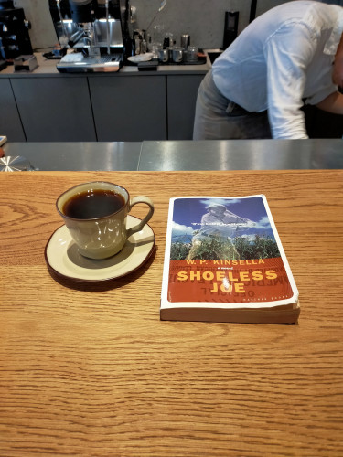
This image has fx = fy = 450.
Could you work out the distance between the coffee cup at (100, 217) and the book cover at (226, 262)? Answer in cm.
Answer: 15.9
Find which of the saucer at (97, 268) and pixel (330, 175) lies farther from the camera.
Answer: pixel (330, 175)
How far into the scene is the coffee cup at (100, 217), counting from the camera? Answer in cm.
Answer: 53.6
